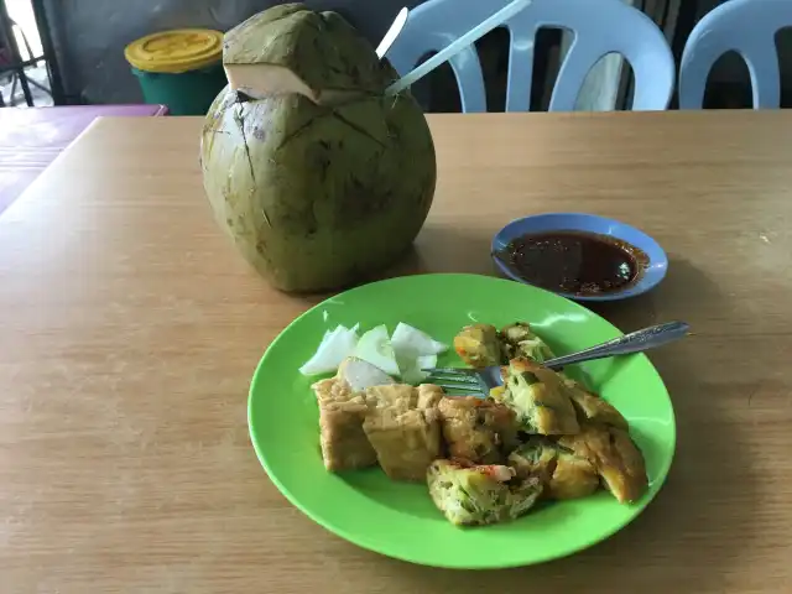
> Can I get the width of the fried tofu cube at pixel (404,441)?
approximately 0.040 metres
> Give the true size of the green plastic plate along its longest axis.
approximately 0.224 metres
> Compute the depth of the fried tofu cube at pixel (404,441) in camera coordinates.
approximately 0.580 metres
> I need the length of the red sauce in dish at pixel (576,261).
approximately 0.095 metres
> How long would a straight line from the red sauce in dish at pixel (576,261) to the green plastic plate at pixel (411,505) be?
approximately 0.232 metres
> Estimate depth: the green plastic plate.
approximately 0.576 metres
